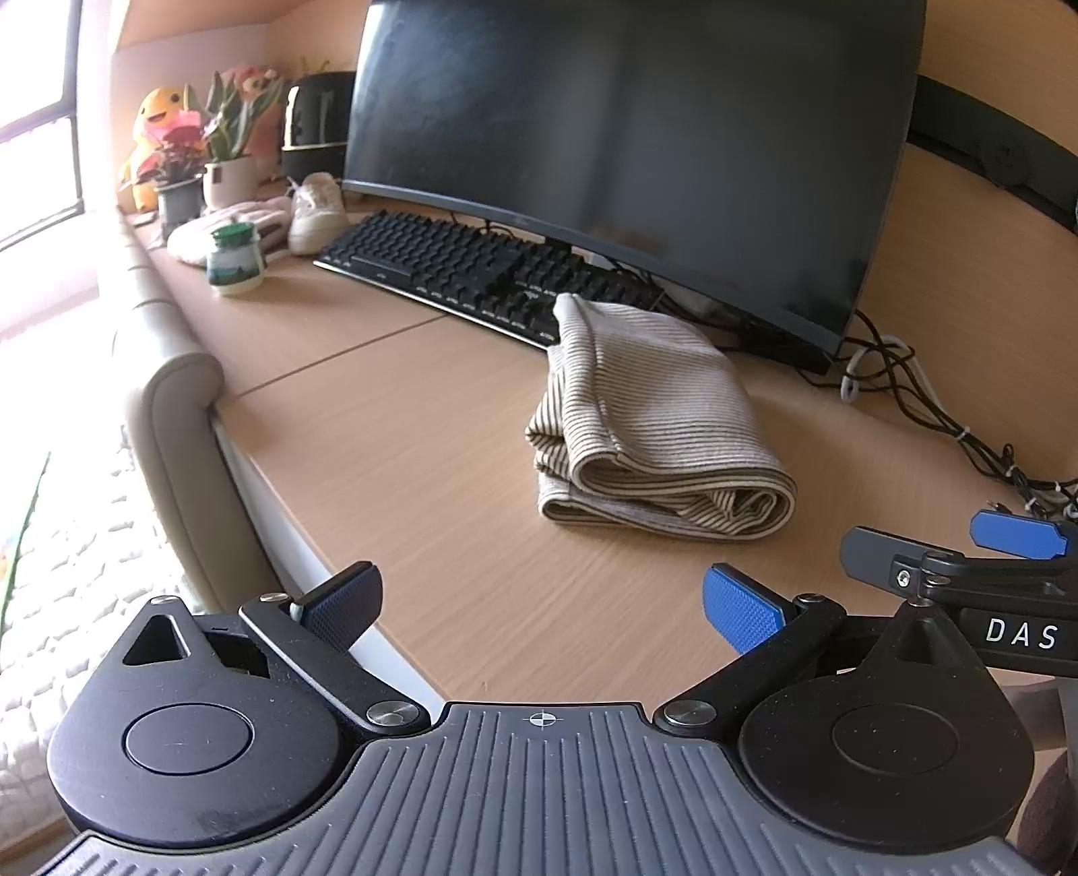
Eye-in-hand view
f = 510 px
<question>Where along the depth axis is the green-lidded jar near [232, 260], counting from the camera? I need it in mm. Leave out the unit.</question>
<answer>476</answer>
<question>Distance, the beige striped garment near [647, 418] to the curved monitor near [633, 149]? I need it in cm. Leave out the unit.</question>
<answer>26.1</answer>
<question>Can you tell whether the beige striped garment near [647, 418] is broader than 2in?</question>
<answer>yes</answer>
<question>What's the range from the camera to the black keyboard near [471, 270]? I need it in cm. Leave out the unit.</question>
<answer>49.6</answer>
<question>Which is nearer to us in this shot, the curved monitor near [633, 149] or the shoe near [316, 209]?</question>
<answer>curved monitor</answer>
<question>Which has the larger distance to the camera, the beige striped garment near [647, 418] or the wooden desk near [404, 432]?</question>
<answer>wooden desk</answer>
